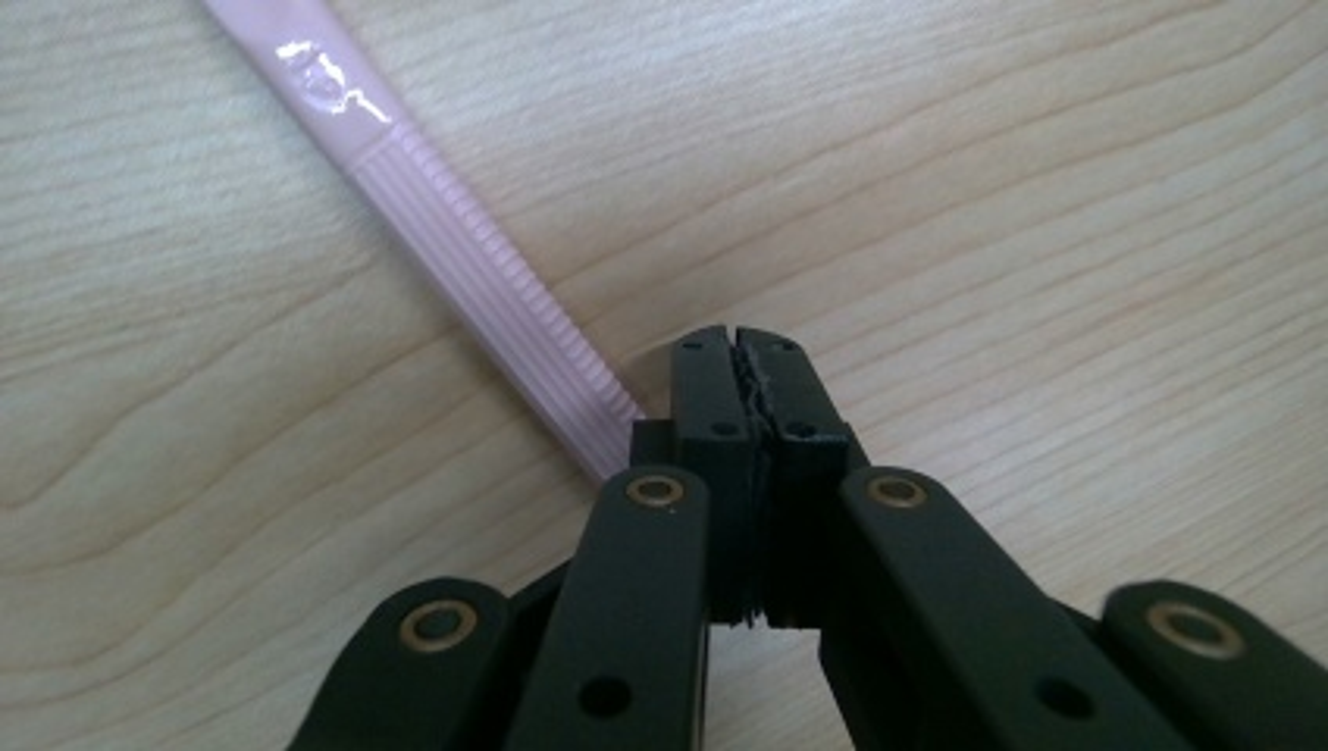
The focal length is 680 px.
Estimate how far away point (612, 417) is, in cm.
9.5
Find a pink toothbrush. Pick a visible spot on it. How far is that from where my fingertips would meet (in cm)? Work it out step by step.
Where the fingertips would meet: pixel (725, 414), depth: about 11.2 cm
Pink toothbrush: pixel (452, 248), depth: about 9.4 cm
Forward = object depth - fingertip depth = 9.4 - 11.2 = -1.8 cm
Right of the fingertips: about -4.0 cm
Down from the fingertips: about -2.4 cm
Total distance = sqrt(forward^2 + right^2 + down^2) = sqrt((-1.8)^2 + (-4.0)^2 + (-2.4)^2) = 5.0 cm
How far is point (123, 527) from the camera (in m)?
0.09
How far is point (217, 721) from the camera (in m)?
0.10
